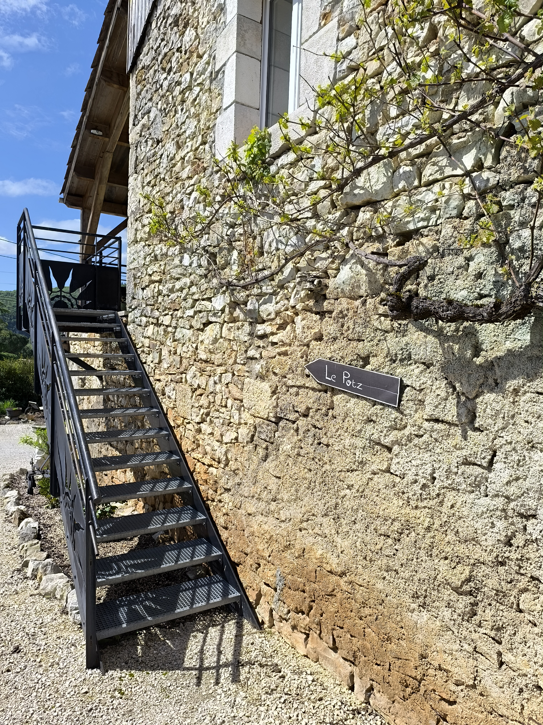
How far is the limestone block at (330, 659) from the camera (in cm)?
242.6
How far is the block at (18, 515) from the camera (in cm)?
449.2
